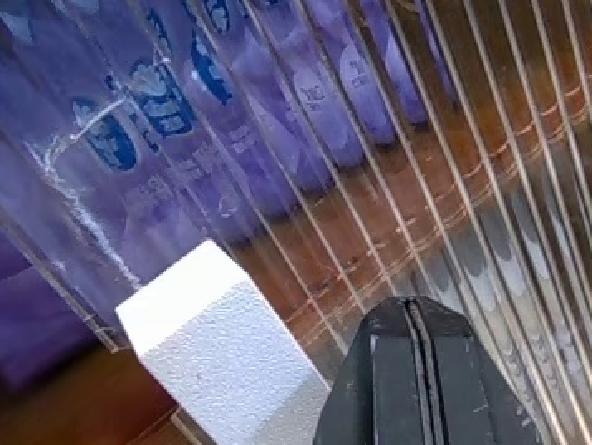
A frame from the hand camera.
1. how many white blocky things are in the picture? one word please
one
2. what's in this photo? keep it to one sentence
a close-up of a black gripper and a white blocky piece in front of thin metal bars and clear plastic, with purple packaging with blue printing behind them.
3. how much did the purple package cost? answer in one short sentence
i can't tell its price from the photo.
4. How far is the white handle at pixel [234, 376] located from the spot at [145, 298], in inches? No need to be exact. Digits only.
1
5. Judge whether the white handle at pixel [234, 376] lies more than 2.5 inches away from the camera.
Yep.
